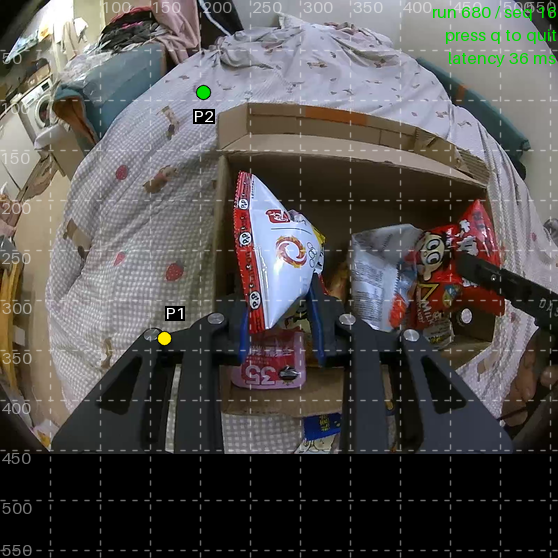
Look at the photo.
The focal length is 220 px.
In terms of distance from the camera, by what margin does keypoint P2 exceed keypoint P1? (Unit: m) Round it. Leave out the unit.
0.38
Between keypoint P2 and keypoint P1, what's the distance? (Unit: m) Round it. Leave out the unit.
0.56
